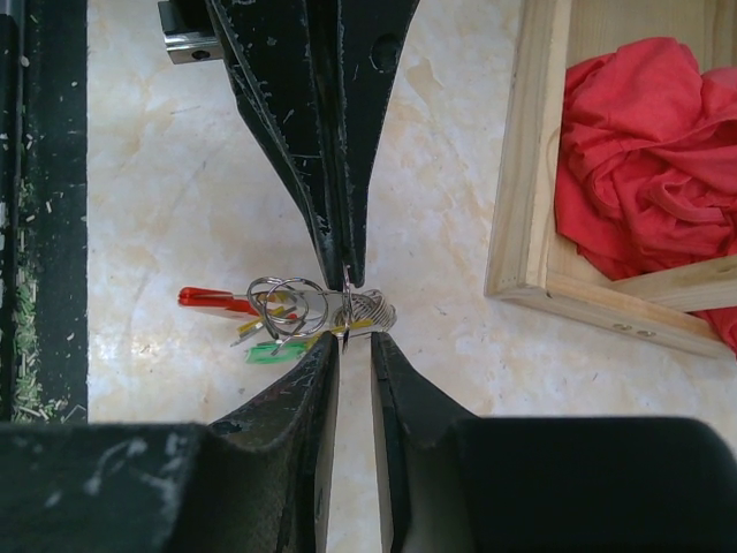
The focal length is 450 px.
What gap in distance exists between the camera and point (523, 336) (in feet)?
1.145

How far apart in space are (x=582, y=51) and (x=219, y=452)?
498 mm

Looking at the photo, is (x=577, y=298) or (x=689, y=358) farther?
(x=689, y=358)

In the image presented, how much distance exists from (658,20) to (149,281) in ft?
1.793

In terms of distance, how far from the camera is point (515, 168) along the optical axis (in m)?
0.350

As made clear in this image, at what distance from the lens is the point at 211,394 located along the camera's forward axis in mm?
275

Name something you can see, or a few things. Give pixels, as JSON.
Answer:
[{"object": "keyring", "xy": [347, 292]}]

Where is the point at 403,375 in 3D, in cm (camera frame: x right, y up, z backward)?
(0.8, -2.2, -10.3)

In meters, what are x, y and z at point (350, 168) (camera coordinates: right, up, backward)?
(-0.005, 0.031, -0.127)

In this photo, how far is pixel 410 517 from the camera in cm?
6.3

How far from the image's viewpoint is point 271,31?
0.096 meters

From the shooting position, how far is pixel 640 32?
17.81 inches

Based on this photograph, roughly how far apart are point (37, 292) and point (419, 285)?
9.66 inches

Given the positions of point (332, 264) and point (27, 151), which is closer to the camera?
point (332, 264)

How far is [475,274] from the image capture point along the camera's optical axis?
1.139ft

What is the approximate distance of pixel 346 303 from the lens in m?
0.160

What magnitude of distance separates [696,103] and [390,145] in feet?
0.738

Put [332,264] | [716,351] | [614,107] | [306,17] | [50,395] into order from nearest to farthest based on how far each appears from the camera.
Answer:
[306,17] → [332,264] → [50,395] → [614,107] → [716,351]
